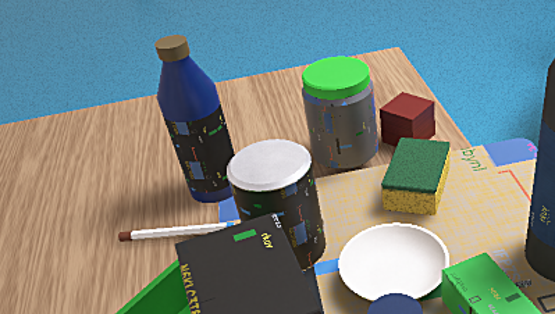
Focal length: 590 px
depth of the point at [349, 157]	66.5 centimetres
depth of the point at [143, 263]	61.3 centimetres
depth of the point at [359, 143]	65.9 centimetres
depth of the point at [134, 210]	68.9 centimetres
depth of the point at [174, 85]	60.3 centimetres
